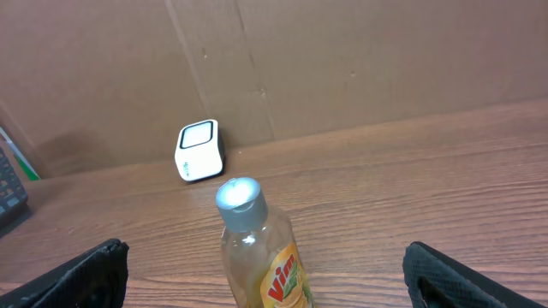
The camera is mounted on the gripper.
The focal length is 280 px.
> How far is the bottle from the end of the gripper fingers?
9.8cm.
